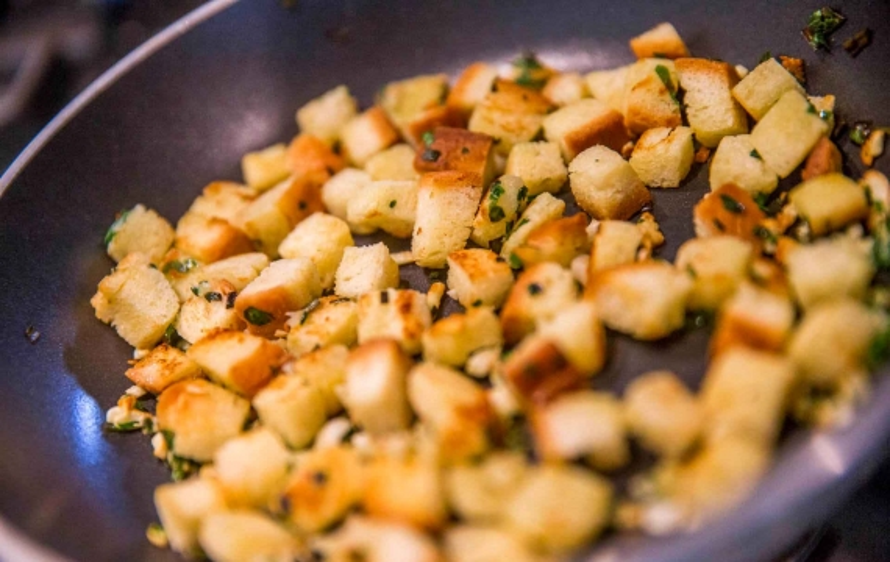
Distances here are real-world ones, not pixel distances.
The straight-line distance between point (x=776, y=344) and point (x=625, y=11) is 12.3 cm.
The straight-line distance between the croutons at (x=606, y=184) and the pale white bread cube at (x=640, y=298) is 3.8 cm.
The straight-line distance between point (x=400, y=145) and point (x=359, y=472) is 10.8 cm.
